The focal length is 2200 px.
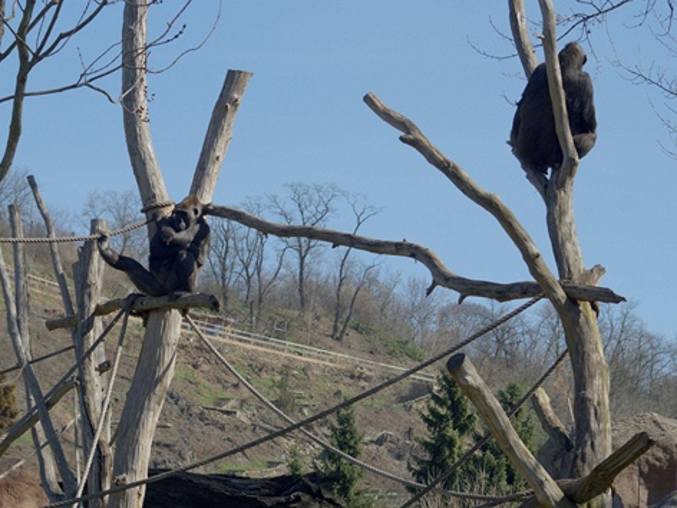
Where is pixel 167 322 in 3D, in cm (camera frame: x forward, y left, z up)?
(1470, 114, -46)

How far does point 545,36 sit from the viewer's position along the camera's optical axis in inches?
498

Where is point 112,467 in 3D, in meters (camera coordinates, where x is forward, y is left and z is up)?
(15.11, 1.55, -1.46)

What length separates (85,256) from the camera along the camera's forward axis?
15964 millimetres

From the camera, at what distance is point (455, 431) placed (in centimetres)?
4921

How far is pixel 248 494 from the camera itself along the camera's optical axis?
61.1ft

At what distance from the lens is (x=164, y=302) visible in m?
14.6

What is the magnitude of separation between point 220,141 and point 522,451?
19.8 ft

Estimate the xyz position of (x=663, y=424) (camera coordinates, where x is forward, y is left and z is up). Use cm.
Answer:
(3142, -463, -242)

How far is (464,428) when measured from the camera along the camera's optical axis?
51429 mm

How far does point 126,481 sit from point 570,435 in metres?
3.08

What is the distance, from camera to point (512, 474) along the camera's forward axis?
47184 millimetres

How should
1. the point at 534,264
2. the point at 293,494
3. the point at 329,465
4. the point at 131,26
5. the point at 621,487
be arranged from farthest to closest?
the point at 329,465 → the point at 621,487 → the point at 293,494 → the point at 131,26 → the point at 534,264

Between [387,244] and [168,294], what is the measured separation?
2057 mm

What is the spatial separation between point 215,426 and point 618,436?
4783 centimetres

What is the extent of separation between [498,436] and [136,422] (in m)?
4.92

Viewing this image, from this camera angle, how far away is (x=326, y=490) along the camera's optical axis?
19656 mm

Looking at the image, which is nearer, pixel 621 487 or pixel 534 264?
pixel 534 264

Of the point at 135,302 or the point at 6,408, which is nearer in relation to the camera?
the point at 135,302

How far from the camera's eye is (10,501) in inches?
1165

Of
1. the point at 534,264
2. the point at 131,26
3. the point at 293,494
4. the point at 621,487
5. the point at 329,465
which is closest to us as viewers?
the point at 534,264

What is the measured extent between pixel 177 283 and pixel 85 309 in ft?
4.39
